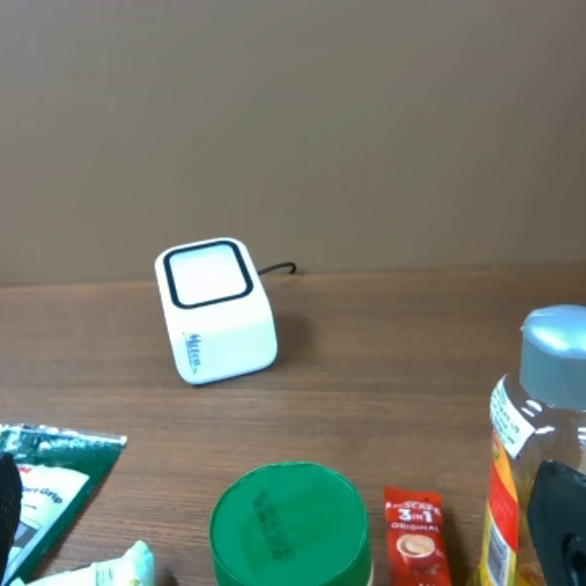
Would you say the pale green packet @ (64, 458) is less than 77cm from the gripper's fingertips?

yep

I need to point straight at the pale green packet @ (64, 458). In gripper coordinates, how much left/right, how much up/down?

left 15.5cm / down 19.8cm

